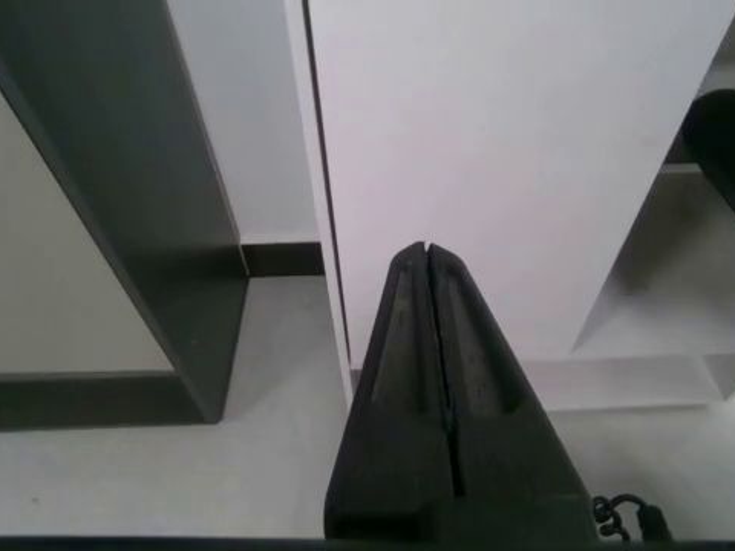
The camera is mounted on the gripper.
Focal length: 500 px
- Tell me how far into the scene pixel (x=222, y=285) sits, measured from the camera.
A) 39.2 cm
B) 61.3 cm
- B)
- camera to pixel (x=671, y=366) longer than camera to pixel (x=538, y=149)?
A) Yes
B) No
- A)
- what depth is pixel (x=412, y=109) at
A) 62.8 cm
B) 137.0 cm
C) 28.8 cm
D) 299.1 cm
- C)
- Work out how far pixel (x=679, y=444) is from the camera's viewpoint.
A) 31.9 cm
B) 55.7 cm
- B)
